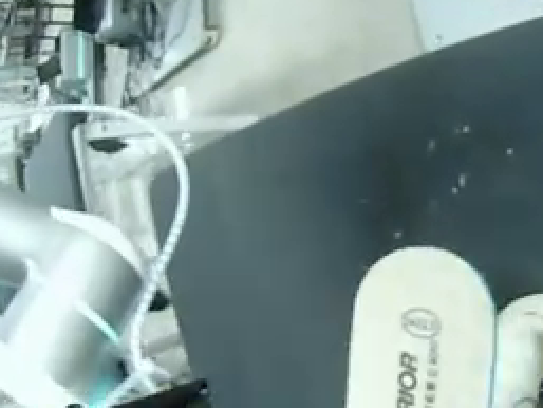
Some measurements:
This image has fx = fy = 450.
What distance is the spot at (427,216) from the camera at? Somewhere near 33.4 cm.
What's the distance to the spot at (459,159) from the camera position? Approximately 30.6 cm.
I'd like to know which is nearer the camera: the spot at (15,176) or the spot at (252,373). The spot at (252,373), by the look of it.
